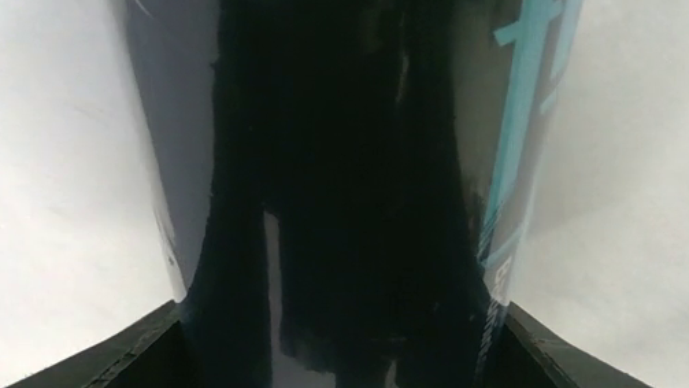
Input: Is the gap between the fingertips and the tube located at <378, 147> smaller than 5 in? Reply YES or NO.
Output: YES
